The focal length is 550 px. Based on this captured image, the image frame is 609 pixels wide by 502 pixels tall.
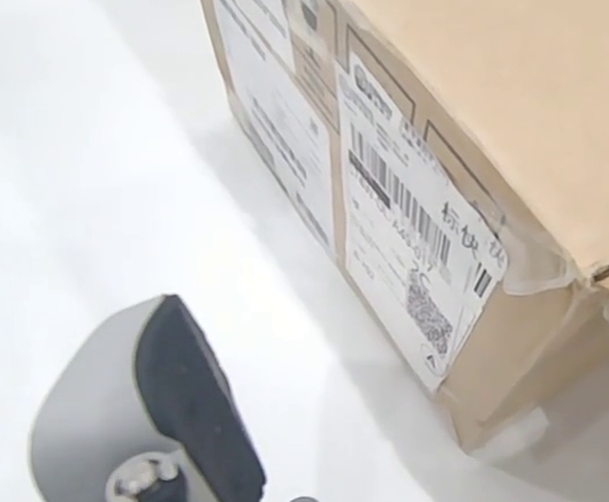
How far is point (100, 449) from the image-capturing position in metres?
0.09

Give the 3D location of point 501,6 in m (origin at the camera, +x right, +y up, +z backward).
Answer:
(0.051, 0.066, -0.145)

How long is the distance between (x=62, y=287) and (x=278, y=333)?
10.4 cm

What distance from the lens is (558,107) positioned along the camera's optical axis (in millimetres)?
126

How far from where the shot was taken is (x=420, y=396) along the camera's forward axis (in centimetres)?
25.3

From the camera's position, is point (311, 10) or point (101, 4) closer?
point (311, 10)

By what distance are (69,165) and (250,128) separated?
99 mm

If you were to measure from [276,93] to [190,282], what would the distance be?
0.344 ft

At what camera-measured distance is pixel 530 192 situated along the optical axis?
0.11 metres

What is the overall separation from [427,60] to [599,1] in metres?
0.06

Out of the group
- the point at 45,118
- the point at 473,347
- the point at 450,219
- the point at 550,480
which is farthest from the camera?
the point at 45,118

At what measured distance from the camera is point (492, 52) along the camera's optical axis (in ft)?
0.45

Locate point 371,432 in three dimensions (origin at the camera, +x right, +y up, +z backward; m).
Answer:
(0.029, -0.082, -0.247)

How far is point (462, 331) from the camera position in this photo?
0.17 metres

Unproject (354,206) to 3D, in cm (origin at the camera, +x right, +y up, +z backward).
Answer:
(1.9, 1.7, -21.6)

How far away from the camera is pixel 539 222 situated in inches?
4.33

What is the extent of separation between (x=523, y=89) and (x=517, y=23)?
24 millimetres

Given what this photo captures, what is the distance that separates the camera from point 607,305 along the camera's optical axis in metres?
0.10

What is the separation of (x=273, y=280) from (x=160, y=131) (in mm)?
115

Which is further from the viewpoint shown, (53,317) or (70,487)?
(53,317)

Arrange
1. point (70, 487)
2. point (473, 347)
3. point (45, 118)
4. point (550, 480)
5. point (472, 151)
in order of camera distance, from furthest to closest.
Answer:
1. point (45, 118)
2. point (550, 480)
3. point (473, 347)
4. point (472, 151)
5. point (70, 487)

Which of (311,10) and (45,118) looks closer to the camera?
(311,10)

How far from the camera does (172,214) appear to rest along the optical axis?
1.037ft
